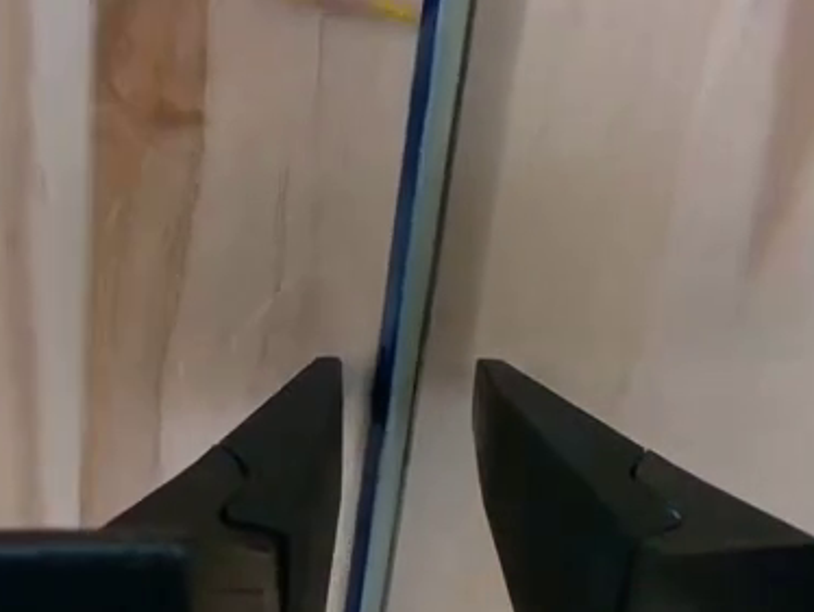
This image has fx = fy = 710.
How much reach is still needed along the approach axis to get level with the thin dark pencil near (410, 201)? 1.2cm from the fingertips.
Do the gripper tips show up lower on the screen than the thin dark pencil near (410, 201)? Yes.
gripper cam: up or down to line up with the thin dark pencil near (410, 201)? Up, as the camera sees it.
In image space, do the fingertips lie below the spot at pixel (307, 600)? No.
